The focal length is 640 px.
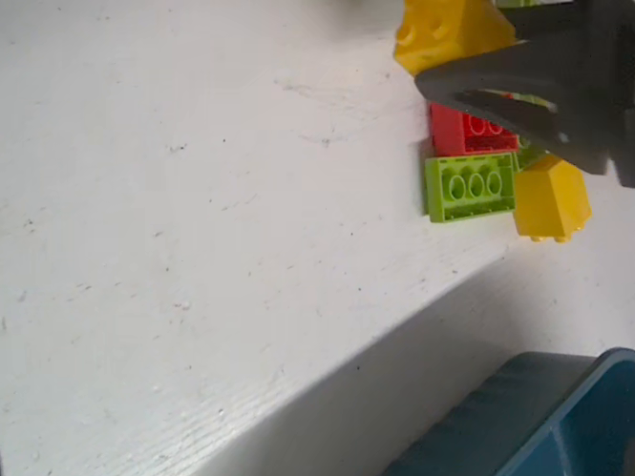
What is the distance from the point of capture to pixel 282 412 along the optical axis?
0.29 metres

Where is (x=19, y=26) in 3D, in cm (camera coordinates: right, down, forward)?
(-10.4, -6.9, 21.6)

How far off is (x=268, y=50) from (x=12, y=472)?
0.18 metres

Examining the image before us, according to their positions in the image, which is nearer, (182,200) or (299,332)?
(182,200)

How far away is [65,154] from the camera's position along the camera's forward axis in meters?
0.23

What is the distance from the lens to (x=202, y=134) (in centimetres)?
26.2

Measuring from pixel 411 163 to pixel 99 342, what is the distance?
17.5 centimetres

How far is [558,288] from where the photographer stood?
422mm

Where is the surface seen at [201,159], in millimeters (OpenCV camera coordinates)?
(-47, -31, 262)

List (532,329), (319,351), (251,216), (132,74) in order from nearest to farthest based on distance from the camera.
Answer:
(132,74) < (251,216) < (319,351) < (532,329)

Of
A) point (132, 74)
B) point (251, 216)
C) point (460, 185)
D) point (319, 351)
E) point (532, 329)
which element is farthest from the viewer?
point (532, 329)

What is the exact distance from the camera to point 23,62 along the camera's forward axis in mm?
217

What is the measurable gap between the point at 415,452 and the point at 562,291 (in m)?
0.16

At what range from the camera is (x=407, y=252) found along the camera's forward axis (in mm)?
336

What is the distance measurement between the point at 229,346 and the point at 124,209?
69 mm

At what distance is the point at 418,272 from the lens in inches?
13.49

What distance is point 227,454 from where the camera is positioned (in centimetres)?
27.5

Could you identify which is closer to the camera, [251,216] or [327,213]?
[251,216]

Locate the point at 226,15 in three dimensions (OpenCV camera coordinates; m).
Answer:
(-0.039, -0.090, 0.266)

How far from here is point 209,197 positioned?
26.5 centimetres

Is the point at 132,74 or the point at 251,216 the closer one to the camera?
the point at 132,74

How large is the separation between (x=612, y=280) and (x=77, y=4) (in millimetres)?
395

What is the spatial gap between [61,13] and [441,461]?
9.27 inches
